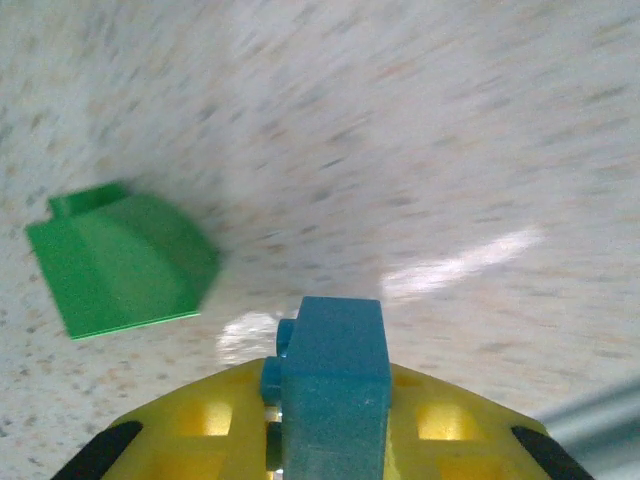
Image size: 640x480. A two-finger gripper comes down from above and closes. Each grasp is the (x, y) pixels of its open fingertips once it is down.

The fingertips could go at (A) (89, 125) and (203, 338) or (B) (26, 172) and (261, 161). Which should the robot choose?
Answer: A

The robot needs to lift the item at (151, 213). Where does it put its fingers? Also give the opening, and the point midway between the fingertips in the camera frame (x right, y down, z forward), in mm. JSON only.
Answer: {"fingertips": [[77, 143], [215, 324]], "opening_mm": 62, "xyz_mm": [-47, 0, 108]}

